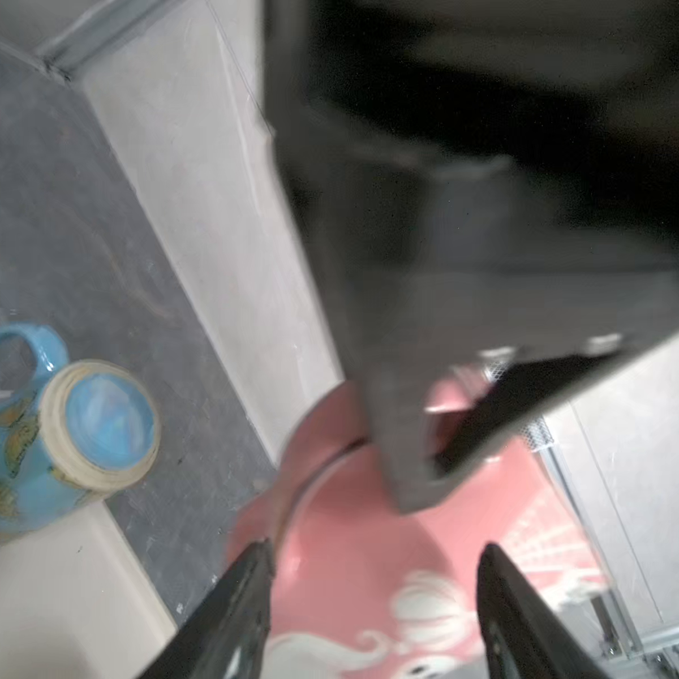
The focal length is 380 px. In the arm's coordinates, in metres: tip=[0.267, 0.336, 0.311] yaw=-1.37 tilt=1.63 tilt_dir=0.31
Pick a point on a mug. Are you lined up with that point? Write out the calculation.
Mug: at (386, 558)
Going straight down, the gripper lands: left of the image
Error right in the image ≈ 0.017 m
Error up in the image ≈ 0.015 m
Image right, in the arm's axes = (cos(yaw), sin(yaw)) = (cos(-1.37), sin(-1.37)) = (0.199, -0.980)
Image up, in the arm's axes = (-sin(yaw), cos(yaw)) = (0.980, 0.199)
Move = error right × image right + error up × image up = 0.017 × (0.199, -0.980) + 0.015 × (0.980, 0.199) = (0.018, -0.014) m
Goal = tip + move = (0.267, 0.336) + (0.018, -0.014) = (0.285, 0.322) m
Distance to move = √(0.018² + (-0.014)²) = 0.023 m
Lined up (within 0.02 m)? 0.023 ≥ 0.02, so no
